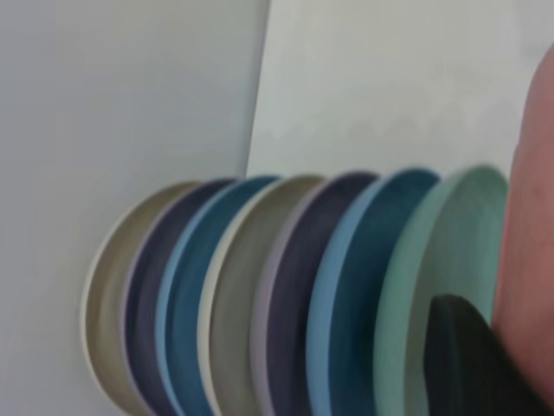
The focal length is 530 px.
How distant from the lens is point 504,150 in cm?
39.4

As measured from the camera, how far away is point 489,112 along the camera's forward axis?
0.41 metres

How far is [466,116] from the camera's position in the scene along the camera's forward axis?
42.0 centimetres

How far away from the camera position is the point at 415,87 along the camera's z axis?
452 mm

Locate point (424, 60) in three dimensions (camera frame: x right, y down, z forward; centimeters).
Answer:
(11.8, -13.0, 44.8)

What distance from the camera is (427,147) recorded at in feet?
1.43

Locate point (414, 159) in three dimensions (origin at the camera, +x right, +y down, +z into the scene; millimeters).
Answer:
(109, -46, 443)

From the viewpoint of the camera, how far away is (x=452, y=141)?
0.42 meters

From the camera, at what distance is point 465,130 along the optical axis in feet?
1.37

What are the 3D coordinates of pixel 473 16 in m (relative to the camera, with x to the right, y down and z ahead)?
(0.150, -0.156, 0.423)

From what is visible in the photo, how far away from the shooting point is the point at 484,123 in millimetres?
409

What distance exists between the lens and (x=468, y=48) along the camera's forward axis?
422 millimetres
